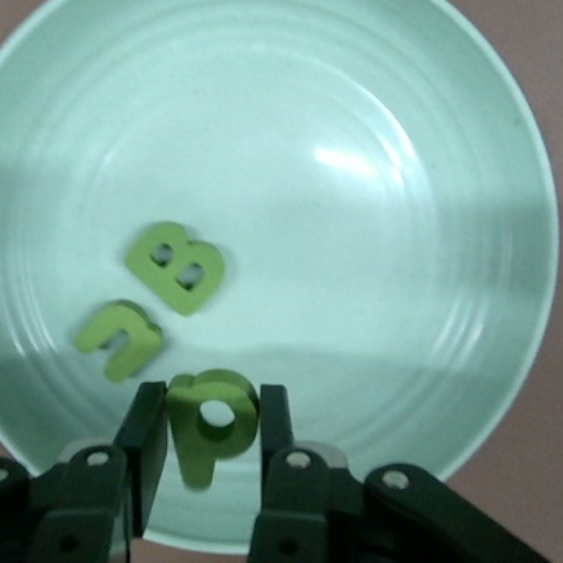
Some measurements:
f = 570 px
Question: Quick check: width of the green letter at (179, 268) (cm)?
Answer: 2.9 cm.

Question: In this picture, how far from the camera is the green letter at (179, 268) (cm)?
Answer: 18.7 cm.

